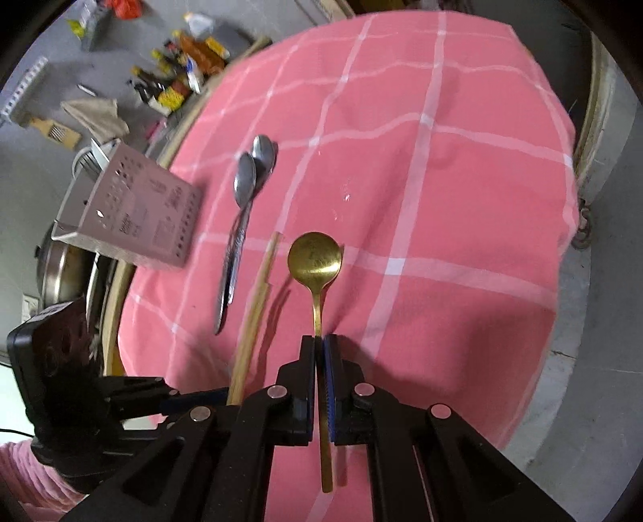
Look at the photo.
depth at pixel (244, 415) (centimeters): 7.4
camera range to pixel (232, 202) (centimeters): 23.5
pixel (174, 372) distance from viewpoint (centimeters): 22.8
